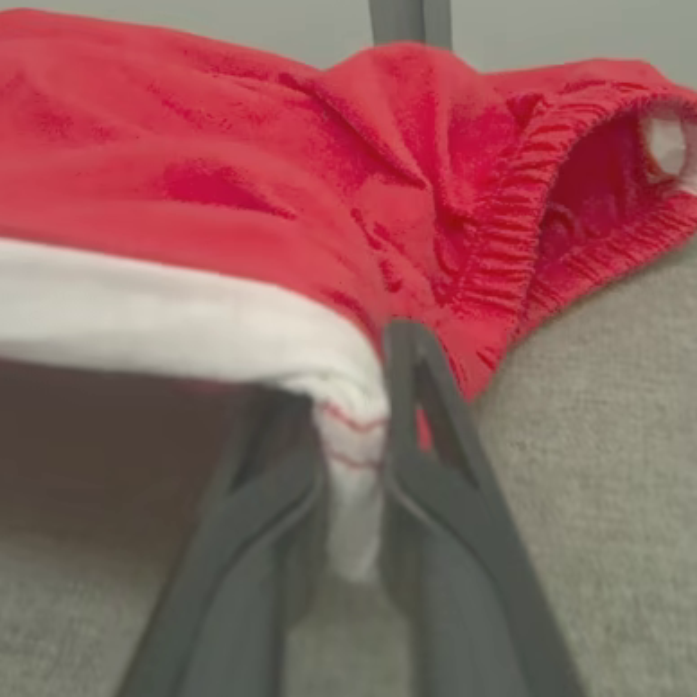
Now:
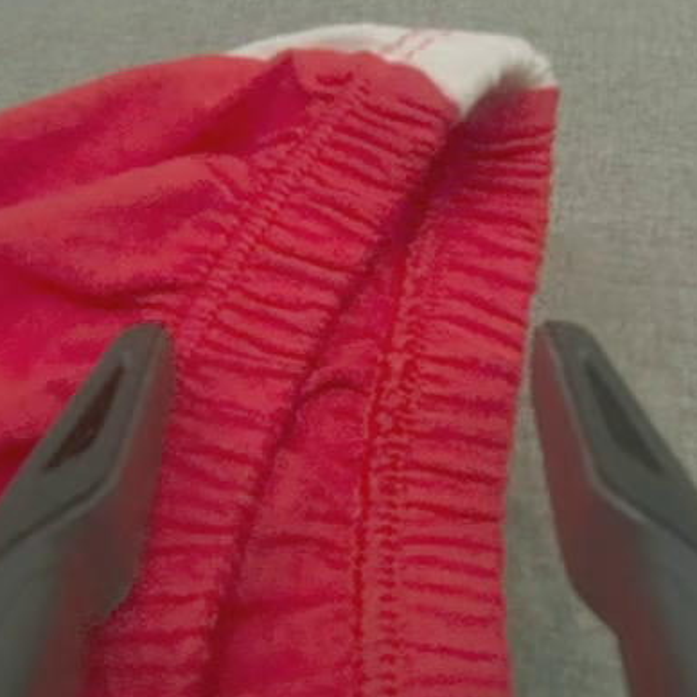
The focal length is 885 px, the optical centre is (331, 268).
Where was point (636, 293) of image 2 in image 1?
[611, 550]
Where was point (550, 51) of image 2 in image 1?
hidden
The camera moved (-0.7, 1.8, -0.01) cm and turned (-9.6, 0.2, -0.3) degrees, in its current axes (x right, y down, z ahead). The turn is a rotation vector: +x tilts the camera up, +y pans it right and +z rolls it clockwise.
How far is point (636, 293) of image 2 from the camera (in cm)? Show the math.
Same point in image 1: (611, 550)
Lens distortion: small
With the camera's turn undone = (611, 550) rotated by (9.6, -0.2, 0.3) degrees = (596, 395)
Shift in y = 395 - 293 = 102 px
Pixels from centre = 395 - 268 = 127 px
Depth = (focal length · move down - pixels from centre · move ahead) / shift = (885 · 1.8 - 127 · (-0.01)) / 102 = (1593 - (-1.27)) / 102 = 1594.27 / 102 = 15.6 cm
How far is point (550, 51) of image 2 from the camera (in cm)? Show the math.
Same point in image 1: hidden, so can't triangulate
Depth by eye ≈ 21.1 cm
